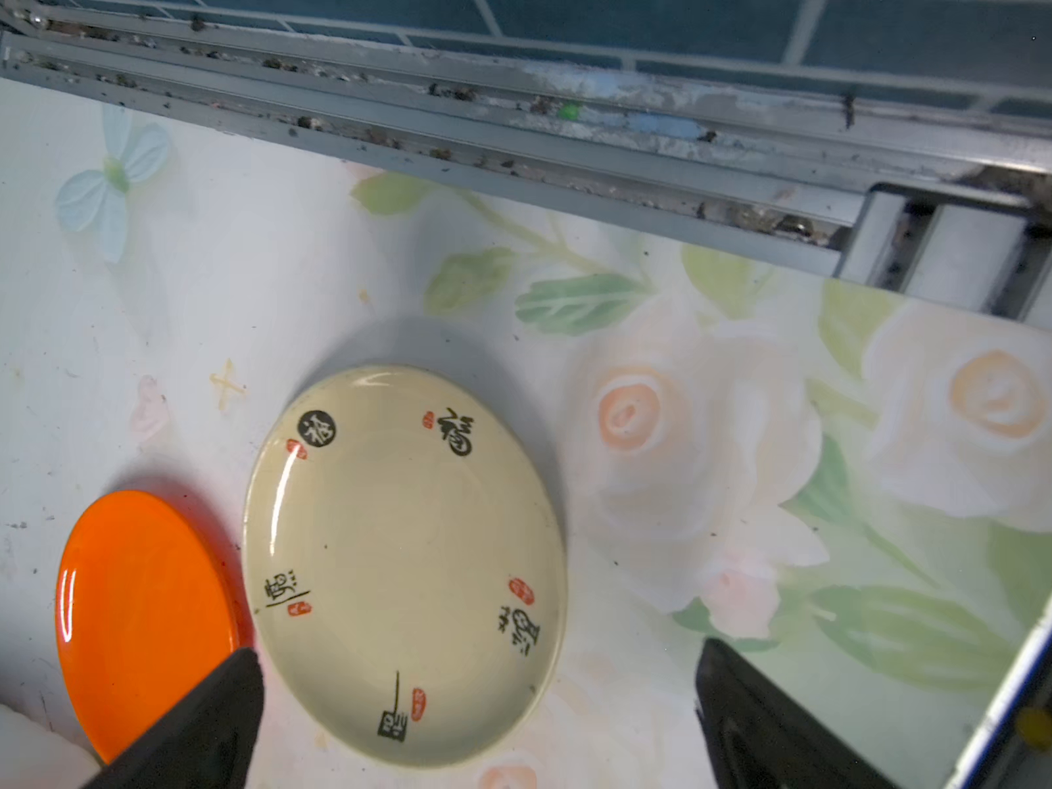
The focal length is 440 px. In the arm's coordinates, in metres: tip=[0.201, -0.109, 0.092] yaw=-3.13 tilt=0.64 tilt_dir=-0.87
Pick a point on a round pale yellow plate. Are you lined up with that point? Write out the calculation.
Round pale yellow plate: at (406, 560)
Spot straight below the gripper: (554, 563)
Gap right in the picture ≈ -0.068 m
Gap up in the picture ≈ -0.009 m
Picture right, in the arm's axes = (cos(yaw), sin(yaw)) = (cos(-3.13), sin(-3.13)) = (-1.000, -0.012)
Picture up, in the arm's axes = (-sin(yaw), cos(yaw)) = (0.012, -1.000)
Move = gap right × picture right + gap up × picture up = -0.068 × (-1.000, -0.012) + (-0.009) × (0.012, -1.000) = (0.068, 0.010) m
New position = tip + move = (0.201, -0.109) + (0.068, 0.010) = (0.269, -0.099) m
Distance to move = √(0.068² + 0.010²) = 0.069 m
Lined up (within 0.02 m)? 0.069 ≥ 0.02, so no
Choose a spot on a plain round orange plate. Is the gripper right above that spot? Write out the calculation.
Plain round orange plate: at (148, 609)
Spot straight below the gripper: (554, 563)
Gap right in the picture ≈ -0.241 m
Gap up in the picture ≈ -0.053 m
Picture right, in the arm's axes = (cos(yaw), sin(yaw)) = (cos(-3.13), sin(-3.13)) = (-1.000, -0.012)
Picture up, in the arm's axes = (-sin(yaw), cos(yaw)) = (0.012, -1.000)
Move = gap right × picture right + gap up × picture up = -0.241 × (-1.000, -0.012) + (-0.053) × (0.012, -1.000) = (0.240, 0.056) m
New position = tip + move = (0.201, -0.109) + (0.240, 0.056) = (0.441, -0.053) m
Distance to move = √(0.240² + 0.056²) = 0.246 m
Lined up (within 0.02 m)? 0.246 ≥ 0.02, so no
